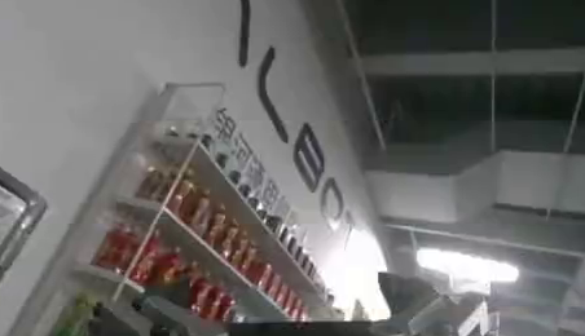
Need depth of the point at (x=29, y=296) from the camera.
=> 1.52 m
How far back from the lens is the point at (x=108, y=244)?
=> 1.71 m
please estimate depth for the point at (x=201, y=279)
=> 2.13 m
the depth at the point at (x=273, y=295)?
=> 2.68 m
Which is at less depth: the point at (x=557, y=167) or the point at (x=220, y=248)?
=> The point at (x=220, y=248)
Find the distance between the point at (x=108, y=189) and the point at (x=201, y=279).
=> 0.67 m
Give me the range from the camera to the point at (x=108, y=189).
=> 1.80 m
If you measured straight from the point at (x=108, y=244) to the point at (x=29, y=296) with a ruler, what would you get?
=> 0.34 m
